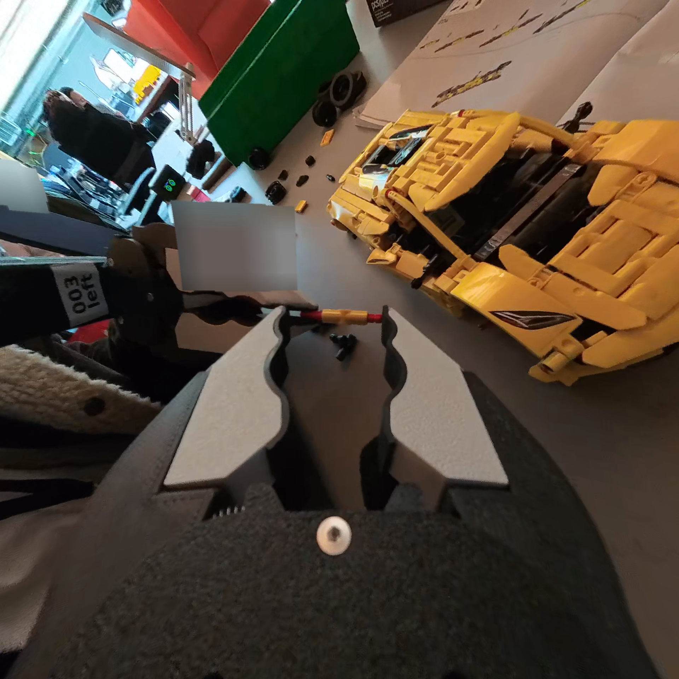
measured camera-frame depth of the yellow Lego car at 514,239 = 0.155 meters
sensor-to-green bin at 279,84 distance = 0.458 meters
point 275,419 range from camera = 0.076 meters
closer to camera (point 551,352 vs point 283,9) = point 551,352
